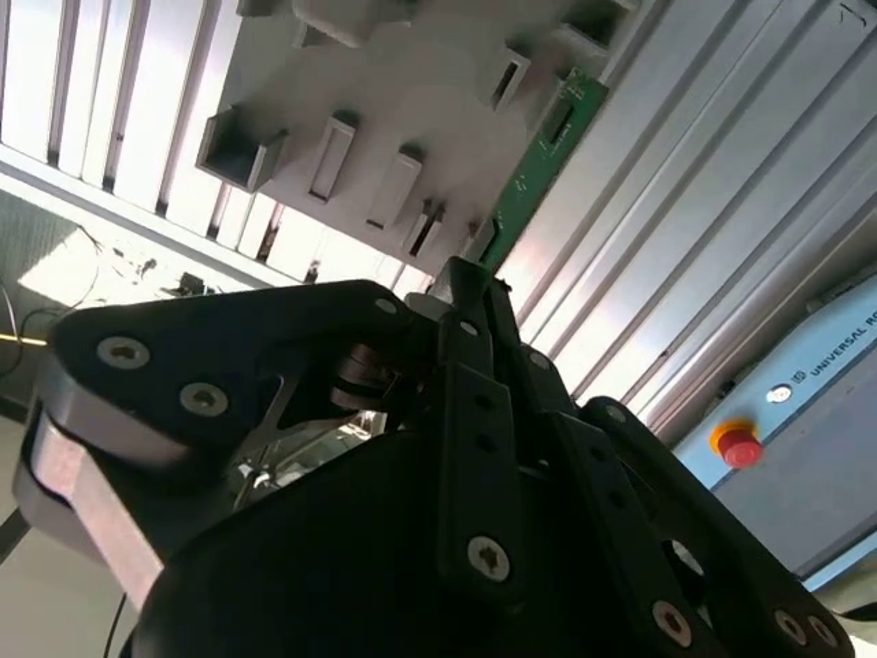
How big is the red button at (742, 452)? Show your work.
Actual size ≈ 3.1 cm
Endpoints: (729, 432), (751, 465)
Apparent size = √((751 - 729)² + (465 - 432)²) = 40 px
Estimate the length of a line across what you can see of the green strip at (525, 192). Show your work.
Actual size ≈ 5.9 cm
Endpoints: (484, 264), (591, 78)
Apparent size = √((591 - 484)² + (264 - 78)²) = 215 px
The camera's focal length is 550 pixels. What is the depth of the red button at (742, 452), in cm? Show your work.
Distance = focal length · actual size / apparent size = 550 · 3.1 / 40 = 42.6 cm
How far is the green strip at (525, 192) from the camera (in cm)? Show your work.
Distance = focal length · actual size / apparent size = 550 · 5.9 / 215 = 15.1 cm
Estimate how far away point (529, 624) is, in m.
0.07
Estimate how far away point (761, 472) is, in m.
0.45
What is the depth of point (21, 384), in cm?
157.9
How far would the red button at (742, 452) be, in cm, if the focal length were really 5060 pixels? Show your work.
Distance = focal length · actual size / apparent size = 5060 · 3.1 / 40 = 392.1 cm
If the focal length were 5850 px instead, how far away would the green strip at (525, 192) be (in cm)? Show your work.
Distance = focal length · actual size / apparent size = 5850 · 5.9 / 215 = 160.5 cm
